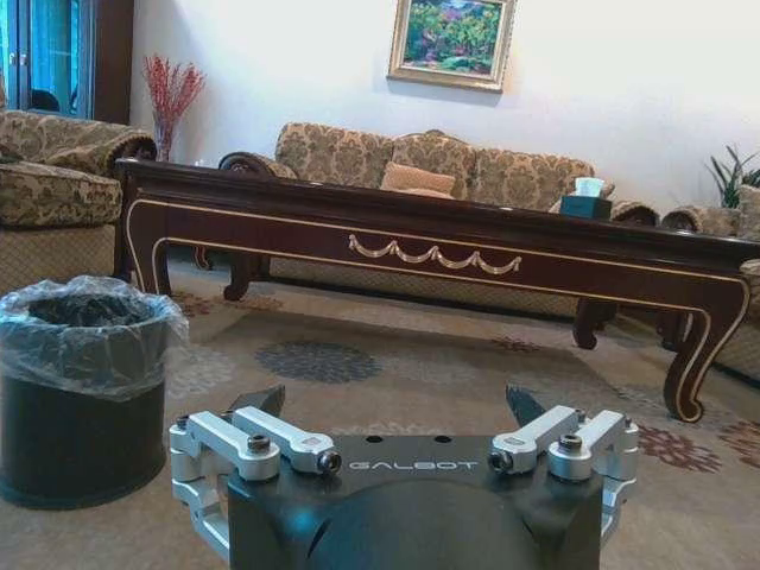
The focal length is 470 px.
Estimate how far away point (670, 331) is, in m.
2.177
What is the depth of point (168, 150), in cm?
318.7
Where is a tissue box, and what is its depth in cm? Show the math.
Location: (582, 207)
Endpoints: (560, 204), (611, 210)
Span in the image = √((611 − 560)² + (210 − 204)²) = 51 px
Physical span ≈ 16.6 cm
Distance from the camera = focal length × physical span ÷ span in the image = 470 × 16.6 ÷ 51 = 153.0 cm
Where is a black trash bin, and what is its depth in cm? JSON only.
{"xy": [86, 341], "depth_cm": 60.4}
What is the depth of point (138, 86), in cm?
330.4
